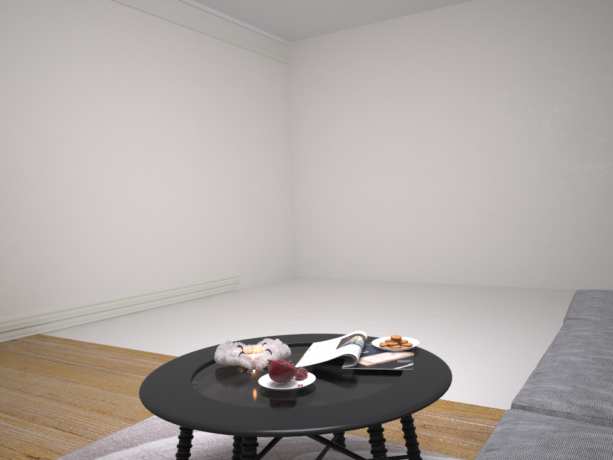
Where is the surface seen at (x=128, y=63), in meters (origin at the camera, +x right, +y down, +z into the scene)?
(-1.69, -1.58, 5.16)

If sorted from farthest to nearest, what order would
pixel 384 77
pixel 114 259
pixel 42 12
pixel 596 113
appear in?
pixel 384 77 > pixel 596 113 > pixel 114 259 > pixel 42 12

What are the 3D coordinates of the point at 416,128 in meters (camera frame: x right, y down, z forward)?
(1.32, -1.22, 6.41)

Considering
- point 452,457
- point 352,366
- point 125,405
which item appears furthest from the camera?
point 125,405

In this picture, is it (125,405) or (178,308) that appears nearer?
(125,405)

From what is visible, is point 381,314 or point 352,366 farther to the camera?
point 381,314

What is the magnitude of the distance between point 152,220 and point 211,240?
33.9 inches

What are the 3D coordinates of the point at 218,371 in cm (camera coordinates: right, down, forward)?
(-28, 45, 172)

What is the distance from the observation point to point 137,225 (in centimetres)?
523

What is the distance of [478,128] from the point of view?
6.00 metres

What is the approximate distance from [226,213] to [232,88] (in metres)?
1.49

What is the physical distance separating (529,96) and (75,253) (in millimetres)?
4788

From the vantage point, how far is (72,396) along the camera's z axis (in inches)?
112

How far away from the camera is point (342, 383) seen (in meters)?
1.55

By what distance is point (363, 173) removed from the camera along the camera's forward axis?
269 inches

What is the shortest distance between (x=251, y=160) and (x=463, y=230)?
2699 millimetres

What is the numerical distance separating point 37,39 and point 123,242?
1.85 metres

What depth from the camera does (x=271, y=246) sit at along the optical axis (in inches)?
276

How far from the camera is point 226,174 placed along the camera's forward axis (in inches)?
248

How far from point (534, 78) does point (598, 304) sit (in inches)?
158

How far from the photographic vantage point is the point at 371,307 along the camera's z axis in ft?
16.4

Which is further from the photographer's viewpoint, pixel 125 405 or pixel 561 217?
pixel 561 217

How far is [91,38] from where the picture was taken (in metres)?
4.83
